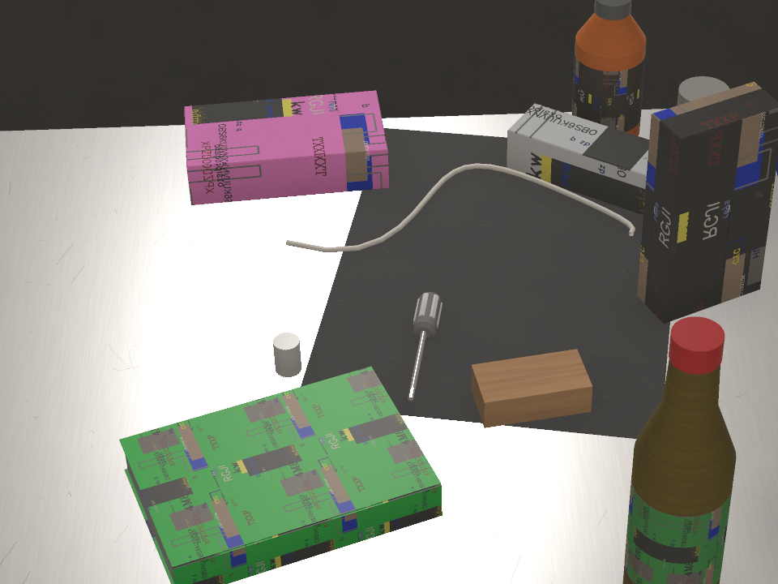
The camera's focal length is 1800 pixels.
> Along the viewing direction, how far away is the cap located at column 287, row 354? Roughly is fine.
Approx. 4 feet.
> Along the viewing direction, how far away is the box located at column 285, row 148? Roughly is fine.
Approx. 5 feet.
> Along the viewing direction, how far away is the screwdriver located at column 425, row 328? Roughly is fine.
Approx. 4 feet.
